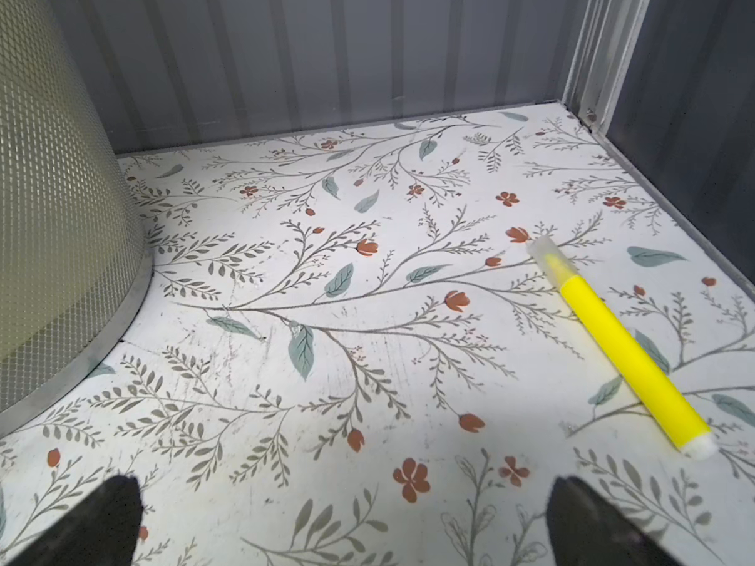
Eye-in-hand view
Along the direction of approach, how far does the yellow marker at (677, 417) lie ahead of the tips? Report lengths in centimetres. Roughly is fine.
7
How far left/right must the TCP travel to sit in line with the yellow marker? Report lengths in centimetres. Roughly is fine. Positive means right.
15
